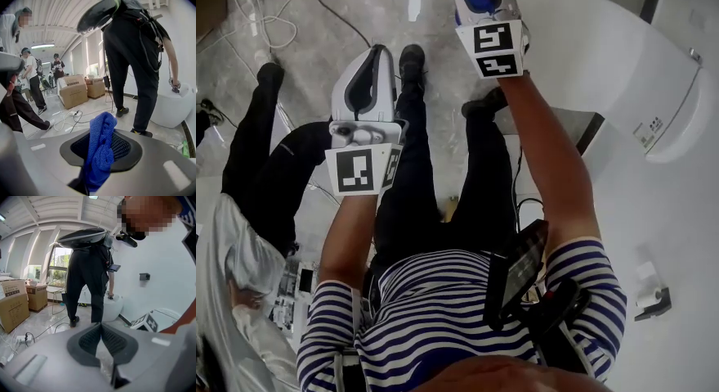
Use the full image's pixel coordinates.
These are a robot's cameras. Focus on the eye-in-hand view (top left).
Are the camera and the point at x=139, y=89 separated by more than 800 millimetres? No.
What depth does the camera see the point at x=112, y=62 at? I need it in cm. About 47.4 centimetres.
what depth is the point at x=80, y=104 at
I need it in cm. About 134.9 centimetres.
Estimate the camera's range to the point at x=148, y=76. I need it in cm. About 26.3 centimetres.
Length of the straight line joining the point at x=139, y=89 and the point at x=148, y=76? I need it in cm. About 10.3 centimetres.
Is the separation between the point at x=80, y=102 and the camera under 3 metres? Yes.
